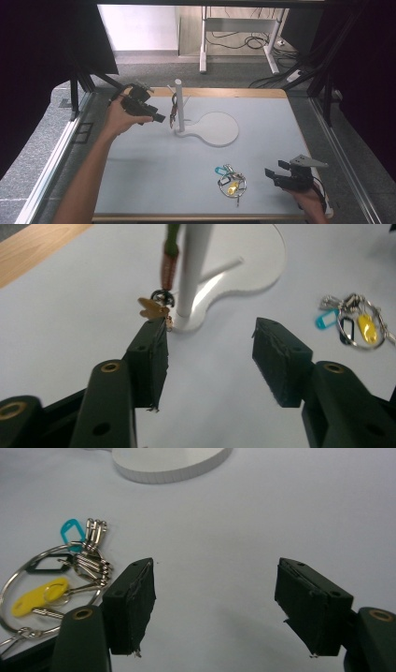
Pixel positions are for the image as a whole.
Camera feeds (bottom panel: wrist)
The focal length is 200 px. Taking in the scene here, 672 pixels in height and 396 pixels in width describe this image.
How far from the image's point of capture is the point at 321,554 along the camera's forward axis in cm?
16.3

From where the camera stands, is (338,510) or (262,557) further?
(338,510)

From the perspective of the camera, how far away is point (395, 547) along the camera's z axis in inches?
6.28

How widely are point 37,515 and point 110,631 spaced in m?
0.247

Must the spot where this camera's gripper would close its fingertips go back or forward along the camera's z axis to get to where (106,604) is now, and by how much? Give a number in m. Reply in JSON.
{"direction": "back", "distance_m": 0.047}

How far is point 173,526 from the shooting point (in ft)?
0.658

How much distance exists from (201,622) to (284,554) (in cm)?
8.9

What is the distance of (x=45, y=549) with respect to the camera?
0.204m

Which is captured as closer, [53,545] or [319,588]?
[319,588]

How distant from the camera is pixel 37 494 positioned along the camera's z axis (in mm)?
266

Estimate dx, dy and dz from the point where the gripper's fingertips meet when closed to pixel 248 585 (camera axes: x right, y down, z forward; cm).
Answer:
(3.0, 1.3, 4.3)

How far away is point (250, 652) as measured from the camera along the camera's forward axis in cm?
12.9

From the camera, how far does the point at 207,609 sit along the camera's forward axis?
14.8cm

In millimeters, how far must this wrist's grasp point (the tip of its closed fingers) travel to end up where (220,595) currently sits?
47

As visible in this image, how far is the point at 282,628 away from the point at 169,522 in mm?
138

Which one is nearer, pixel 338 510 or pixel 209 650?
pixel 209 650

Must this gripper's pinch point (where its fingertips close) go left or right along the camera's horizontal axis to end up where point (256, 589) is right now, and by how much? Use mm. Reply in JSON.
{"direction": "right", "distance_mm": 35}

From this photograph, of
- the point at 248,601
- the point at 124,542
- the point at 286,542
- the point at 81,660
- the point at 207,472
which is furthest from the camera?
the point at 207,472

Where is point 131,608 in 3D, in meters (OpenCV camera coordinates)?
(-0.022, 0.016, 0.068)

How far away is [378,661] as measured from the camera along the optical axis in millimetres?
49

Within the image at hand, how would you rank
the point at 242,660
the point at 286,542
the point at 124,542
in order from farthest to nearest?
1. the point at 124,542
2. the point at 286,542
3. the point at 242,660

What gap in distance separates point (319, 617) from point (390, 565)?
13.4 centimetres

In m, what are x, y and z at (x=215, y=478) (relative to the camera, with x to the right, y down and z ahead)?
(0.021, -0.096, 0.238)

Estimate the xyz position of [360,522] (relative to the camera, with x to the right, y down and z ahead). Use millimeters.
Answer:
(143, -32, 177)

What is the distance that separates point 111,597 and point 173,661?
0.282ft

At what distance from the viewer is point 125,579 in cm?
7.6

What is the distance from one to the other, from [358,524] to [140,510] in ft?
0.683
